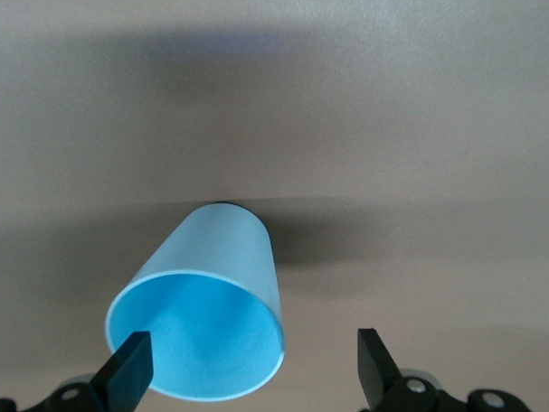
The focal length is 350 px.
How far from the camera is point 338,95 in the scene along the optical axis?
180mm

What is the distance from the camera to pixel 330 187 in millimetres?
202

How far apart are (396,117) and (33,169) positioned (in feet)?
0.683

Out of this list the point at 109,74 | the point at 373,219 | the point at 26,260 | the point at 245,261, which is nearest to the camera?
the point at 245,261

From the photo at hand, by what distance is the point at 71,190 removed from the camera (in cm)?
20.9

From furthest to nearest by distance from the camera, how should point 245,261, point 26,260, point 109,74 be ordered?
point 26,260 → point 109,74 → point 245,261

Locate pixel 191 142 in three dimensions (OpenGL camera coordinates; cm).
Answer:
(-4.6, 3.5, -19.4)

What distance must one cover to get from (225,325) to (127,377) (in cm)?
7.5

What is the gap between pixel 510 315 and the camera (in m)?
0.239

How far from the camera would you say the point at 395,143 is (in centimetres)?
18.9

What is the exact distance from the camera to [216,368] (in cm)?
17.3

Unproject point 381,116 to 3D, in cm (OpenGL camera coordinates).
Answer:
(5.6, 4.7, -18.3)

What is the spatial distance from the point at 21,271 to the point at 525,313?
34.7 centimetres

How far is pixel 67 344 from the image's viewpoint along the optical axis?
0.267m

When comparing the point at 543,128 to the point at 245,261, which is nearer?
the point at 245,261

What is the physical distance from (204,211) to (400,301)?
14.5cm

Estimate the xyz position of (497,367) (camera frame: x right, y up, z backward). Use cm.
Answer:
(17.0, -12.3, -26.1)

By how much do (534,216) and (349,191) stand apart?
0.113 m

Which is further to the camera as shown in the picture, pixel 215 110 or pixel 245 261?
pixel 215 110

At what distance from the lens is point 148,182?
0.205m

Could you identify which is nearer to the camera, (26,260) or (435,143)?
(435,143)

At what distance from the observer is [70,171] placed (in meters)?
0.204

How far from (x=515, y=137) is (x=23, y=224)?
0.967 feet
